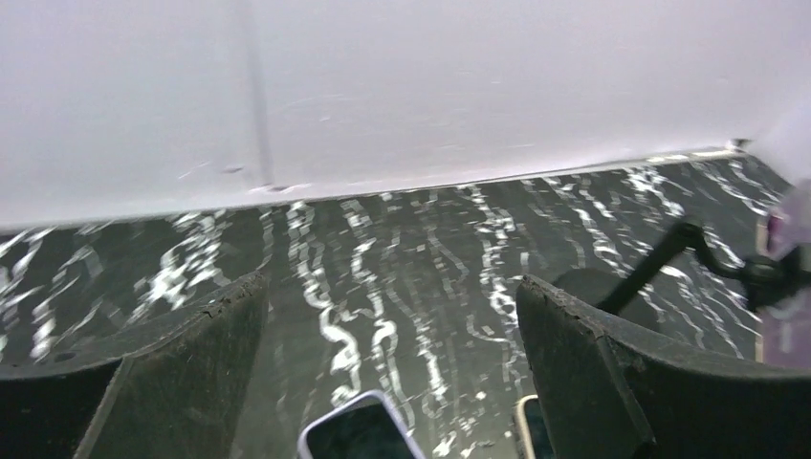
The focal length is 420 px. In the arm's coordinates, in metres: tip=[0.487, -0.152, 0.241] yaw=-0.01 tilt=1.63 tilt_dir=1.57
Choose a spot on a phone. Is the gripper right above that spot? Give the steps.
Phone: pixel (359, 432)
Going straight down, the gripper lands at: (358, 458)
Offset right in the picture ≈ -0.001 m
Offset up in the picture ≈ 0.015 m
Picture right, in the arm's axes = (cos(yaw), sin(yaw)) = (cos(-0.01), sin(-0.01)) = (1.000, -0.010)
Picture up, in the arm's axes = (-sin(yaw), cos(yaw)) = (0.010, 1.000)
Move = offset right × picture right + offset up × picture up = -0.001 × (1.000, -0.010) + 0.015 × (0.010, 1.000) = (-0.001, 0.015) m
Target = tip + move = (0.487, -0.152) + (-0.001, 0.015) = (0.486, -0.137) m
Length of the move = √((-0.001)² + 0.015²) = 0.015 m
Lined up (within 0.02 m)? 0.015 < 0.02, so yes
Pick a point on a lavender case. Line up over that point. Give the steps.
Lavender case: pixel (370, 397)
Going straight down, the gripper lands at: (358, 458)
Offset right in the picture ≈ 0.007 m
Offset up in the picture ≈ 0.042 m
Picture right, in the arm's axes = (cos(yaw), sin(yaw)) = (cos(-0.01), sin(-0.01)) = (1.000, -0.010)
Picture up, in the arm's axes = (-sin(yaw), cos(yaw)) = (0.010, 1.000)
Move = offset right × picture right + offset up × picture up = 0.007 × (1.000, -0.010) + 0.042 × (0.010, 1.000) = (0.007, 0.042) m
Target = tip + move = (0.487, -0.152) + (0.007, 0.042) = (0.494, -0.110) m
Length of the move = √(0.007² + 0.042²) = 0.043 m
Lined up already (within 0.02 m)? 0.043 ≥ 0.02, so no
